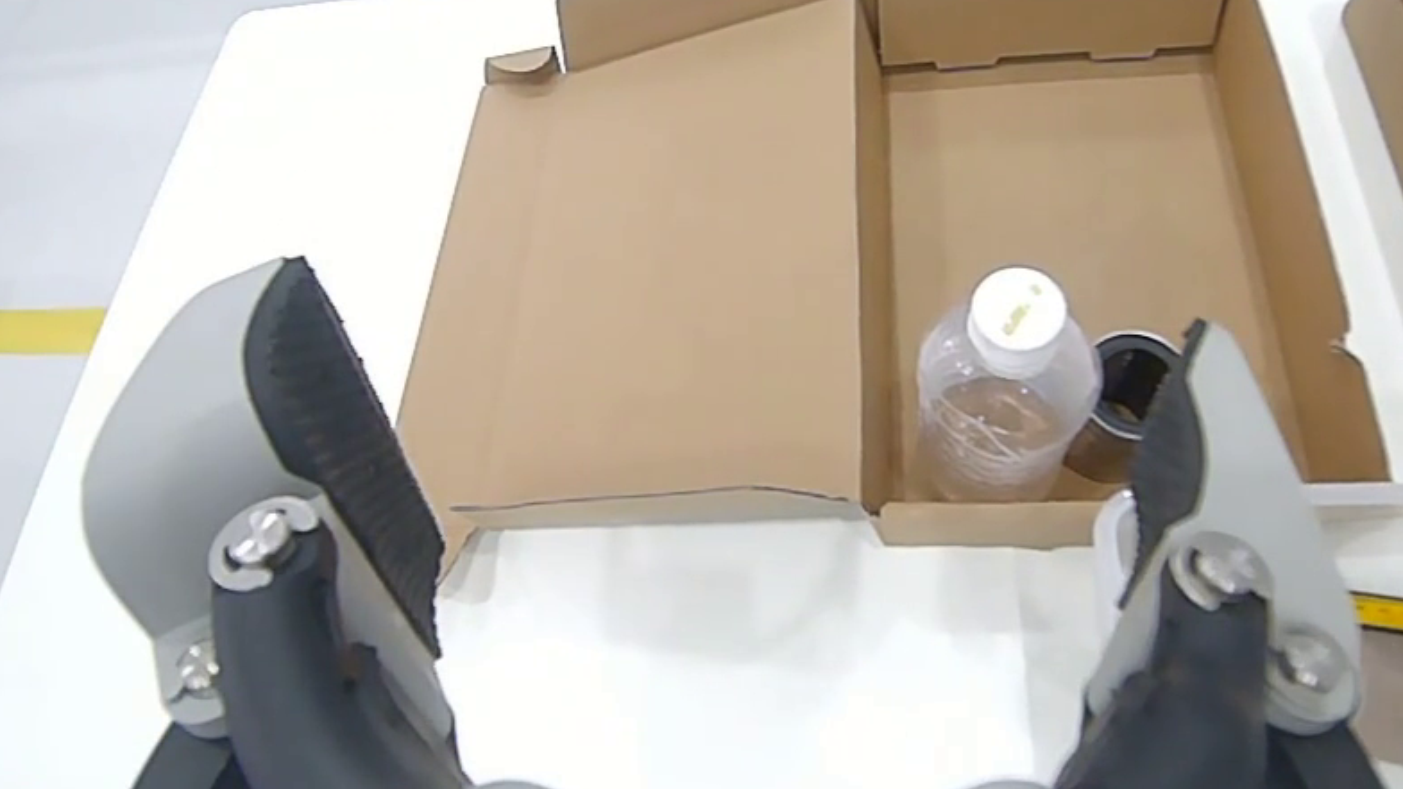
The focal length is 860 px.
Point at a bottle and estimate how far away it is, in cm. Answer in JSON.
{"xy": [1011, 376], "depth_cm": 28.4}
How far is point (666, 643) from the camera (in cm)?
42.0
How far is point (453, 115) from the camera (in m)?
0.598
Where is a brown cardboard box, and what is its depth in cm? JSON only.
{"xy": [716, 219], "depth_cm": 47.0}
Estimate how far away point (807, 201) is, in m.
0.452
